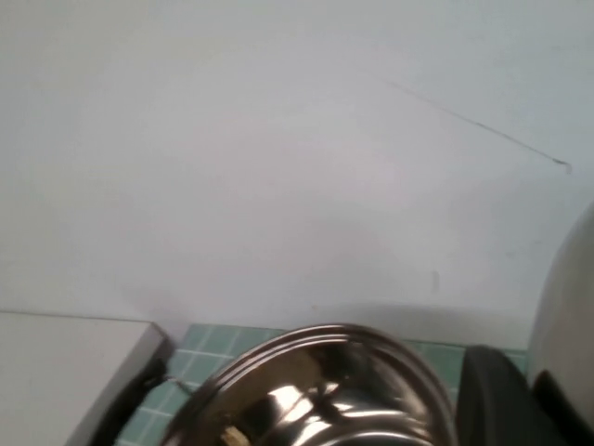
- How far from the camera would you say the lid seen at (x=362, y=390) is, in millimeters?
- The camera is 455 mm from the lid seen at (x=362, y=390).
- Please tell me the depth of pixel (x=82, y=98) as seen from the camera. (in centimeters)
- I'd say 50.6 cm.
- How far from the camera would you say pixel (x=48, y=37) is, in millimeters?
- Somewhere near 469 mm.
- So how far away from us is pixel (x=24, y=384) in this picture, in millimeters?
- Depth: 827 mm.
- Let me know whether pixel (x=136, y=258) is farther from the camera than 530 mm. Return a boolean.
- True
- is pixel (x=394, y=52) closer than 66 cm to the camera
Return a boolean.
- True
